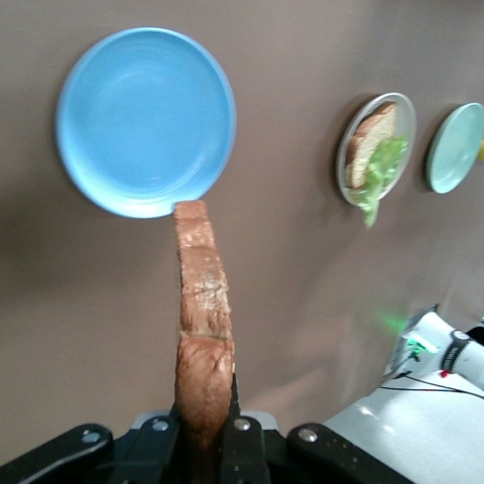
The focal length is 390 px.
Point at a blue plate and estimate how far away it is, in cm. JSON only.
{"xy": [146, 111], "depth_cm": 42.1}
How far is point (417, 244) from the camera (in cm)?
98.1
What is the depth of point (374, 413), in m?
1.240
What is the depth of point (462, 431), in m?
1.208
